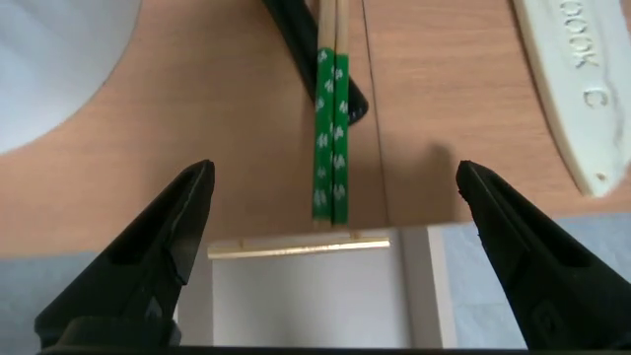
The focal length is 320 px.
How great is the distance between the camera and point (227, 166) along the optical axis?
0.153 meters

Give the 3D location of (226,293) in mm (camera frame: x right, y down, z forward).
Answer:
(-143, 191, 526)

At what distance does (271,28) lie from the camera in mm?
170

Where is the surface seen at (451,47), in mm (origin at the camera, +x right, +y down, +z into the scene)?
(71, -67, 165)

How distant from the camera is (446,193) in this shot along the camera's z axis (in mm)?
152

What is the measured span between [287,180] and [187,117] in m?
0.059

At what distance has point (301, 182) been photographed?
0.500ft

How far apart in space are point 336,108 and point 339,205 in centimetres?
4.5

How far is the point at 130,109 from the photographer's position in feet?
0.523

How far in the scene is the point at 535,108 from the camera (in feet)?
0.528

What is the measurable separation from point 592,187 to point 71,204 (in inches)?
9.66

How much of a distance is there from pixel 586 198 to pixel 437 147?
77 mm

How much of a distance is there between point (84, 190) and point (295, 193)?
0.100m

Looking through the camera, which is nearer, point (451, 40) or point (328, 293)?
point (451, 40)

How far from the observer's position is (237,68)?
0.164m

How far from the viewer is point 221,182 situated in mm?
152

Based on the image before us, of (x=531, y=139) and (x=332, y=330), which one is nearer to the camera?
(x=531, y=139)

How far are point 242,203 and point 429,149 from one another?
9.3 cm

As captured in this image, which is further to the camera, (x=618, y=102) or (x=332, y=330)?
(x=332, y=330)

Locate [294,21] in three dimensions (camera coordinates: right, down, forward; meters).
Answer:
(-0.010, -0.079, 0.163)

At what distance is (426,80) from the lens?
16.2 centimetres
